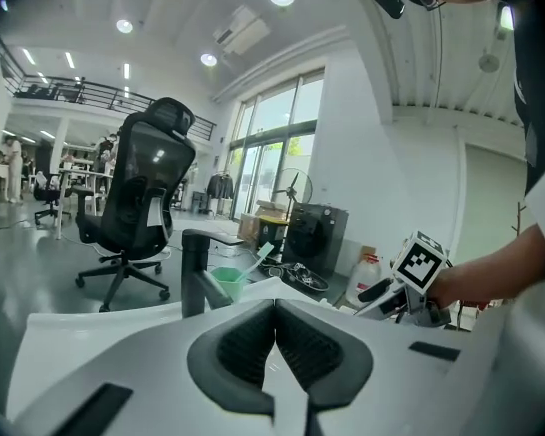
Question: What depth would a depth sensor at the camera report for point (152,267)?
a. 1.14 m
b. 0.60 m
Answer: a

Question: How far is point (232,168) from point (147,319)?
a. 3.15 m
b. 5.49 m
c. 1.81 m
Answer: b

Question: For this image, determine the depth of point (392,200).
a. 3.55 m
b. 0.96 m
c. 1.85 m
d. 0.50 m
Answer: c

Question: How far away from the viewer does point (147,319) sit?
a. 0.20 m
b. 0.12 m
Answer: a

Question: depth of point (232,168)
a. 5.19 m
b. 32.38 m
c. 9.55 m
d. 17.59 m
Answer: a

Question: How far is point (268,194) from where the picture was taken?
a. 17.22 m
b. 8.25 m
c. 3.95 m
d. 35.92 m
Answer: c

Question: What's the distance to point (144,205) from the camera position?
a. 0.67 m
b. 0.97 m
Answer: a

